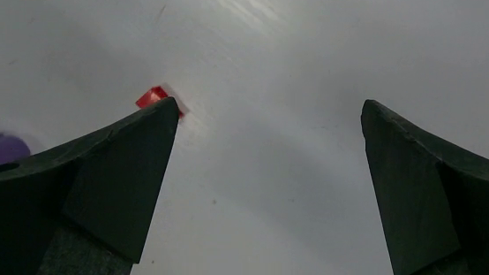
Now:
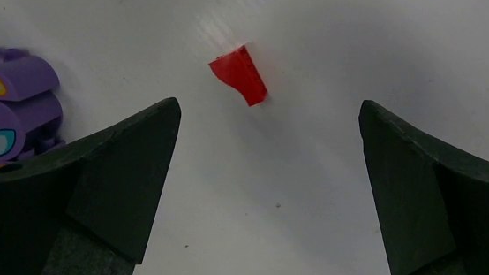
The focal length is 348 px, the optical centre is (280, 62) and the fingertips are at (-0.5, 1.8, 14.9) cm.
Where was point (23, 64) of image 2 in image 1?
[0, 142]
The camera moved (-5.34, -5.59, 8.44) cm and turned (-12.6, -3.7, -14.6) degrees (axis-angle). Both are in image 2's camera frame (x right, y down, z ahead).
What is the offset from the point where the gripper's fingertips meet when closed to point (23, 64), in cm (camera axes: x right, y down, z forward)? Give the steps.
Same point in image 1: (0, 142)
Lens distortion: small
Without the rotation = (0, 142) rotated by (12.6, 3.7, 14.6) degrees = (35, -3)
Disparity in y = -3 - 64 = -67 px
Pixels from centre = -3 - 62 = -65 px
Depth = (focal length * move down - pixels from centre * move ahead) / disparity = (348 * (-5.59) - (-65) * 8.44) / (-67) = (-1945.32 - (-548.6)) / (-67) = -1396.72 / (-67) = 20.8 cm
Right of the camera: about -15.6 cm
Down from the camera: about 0.1 cm
From the fingertips = (right, down, depth) - fingertips = (-15.6, 0.1, 20.8) - (-0.5, 1.8, 14.9) = (-15.1, -1.7, 5.9) cm
Would the fingertips close on that exact spot? no
